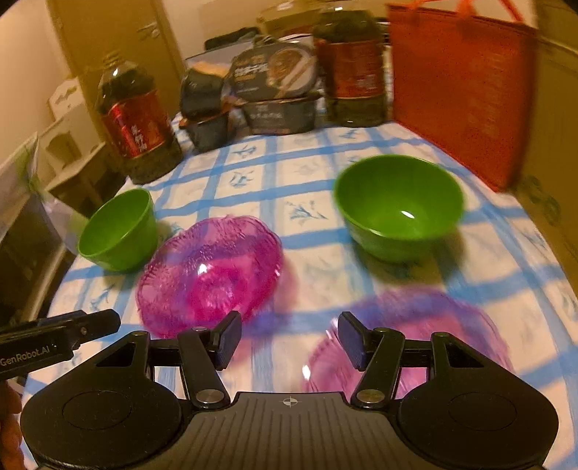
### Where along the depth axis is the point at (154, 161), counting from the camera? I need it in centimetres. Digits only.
57

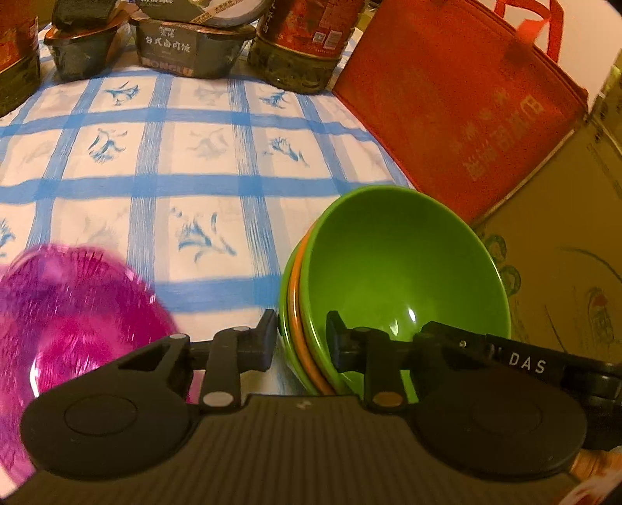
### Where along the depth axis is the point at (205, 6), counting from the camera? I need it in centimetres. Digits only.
27

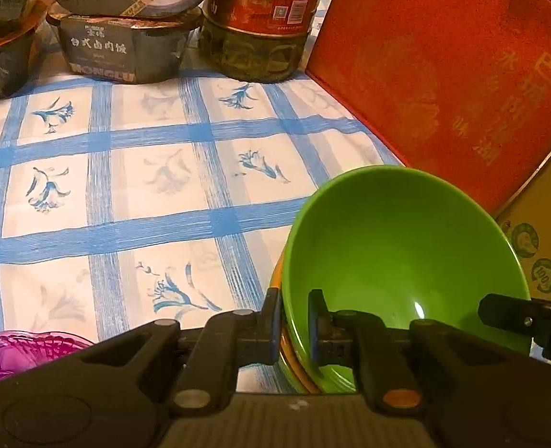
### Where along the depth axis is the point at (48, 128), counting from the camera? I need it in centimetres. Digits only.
33

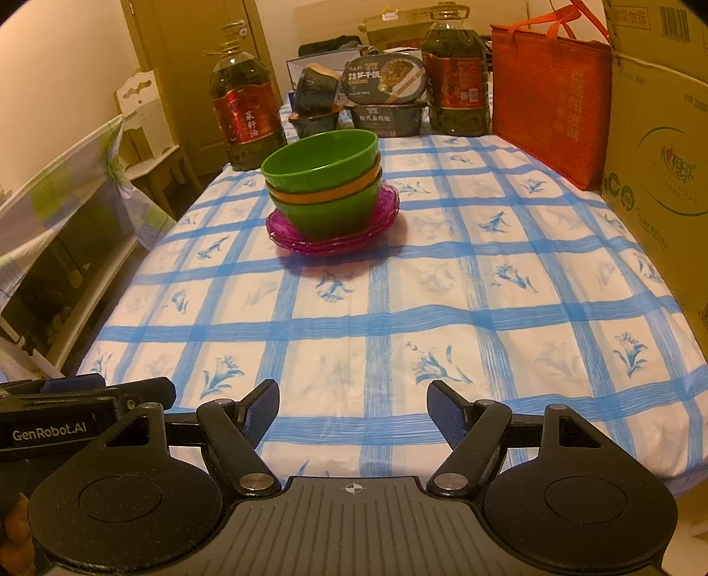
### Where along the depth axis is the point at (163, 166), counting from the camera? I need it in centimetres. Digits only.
145

